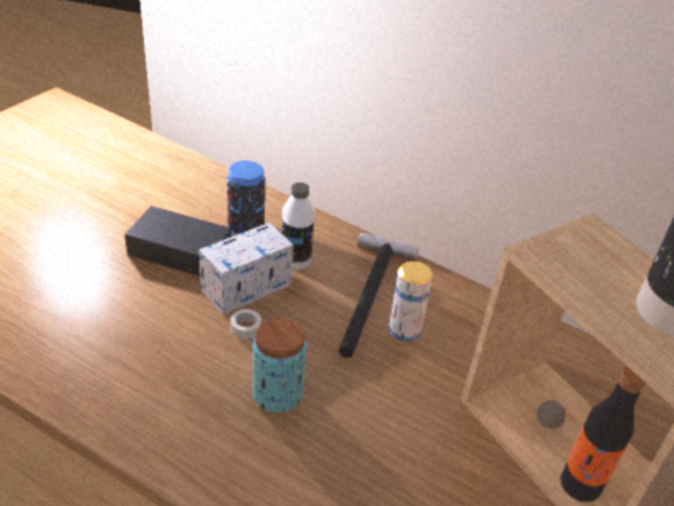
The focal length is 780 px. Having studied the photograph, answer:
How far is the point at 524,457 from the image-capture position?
1.084m

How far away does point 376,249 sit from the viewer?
4.653 ft

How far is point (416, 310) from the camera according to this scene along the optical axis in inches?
47.60

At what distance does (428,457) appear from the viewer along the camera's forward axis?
1.087 metres

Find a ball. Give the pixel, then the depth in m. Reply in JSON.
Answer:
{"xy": [551, 414], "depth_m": 1.101}

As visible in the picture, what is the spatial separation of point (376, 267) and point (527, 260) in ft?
1.418

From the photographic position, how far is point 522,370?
1202mm

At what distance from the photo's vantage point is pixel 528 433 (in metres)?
1.118

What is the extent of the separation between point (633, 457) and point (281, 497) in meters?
0.511

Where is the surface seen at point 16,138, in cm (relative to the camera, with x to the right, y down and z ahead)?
(-63.2, -22.5, 161.2)

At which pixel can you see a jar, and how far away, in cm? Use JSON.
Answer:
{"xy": [278, 365], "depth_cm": 106.0}

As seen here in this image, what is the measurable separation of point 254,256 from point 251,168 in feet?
0.622

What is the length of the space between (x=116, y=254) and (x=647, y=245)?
98.5cm

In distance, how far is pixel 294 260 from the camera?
1364mm

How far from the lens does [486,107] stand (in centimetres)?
152.2

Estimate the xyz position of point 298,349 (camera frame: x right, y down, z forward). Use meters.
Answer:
(-0.051, 0.132, 1.063)
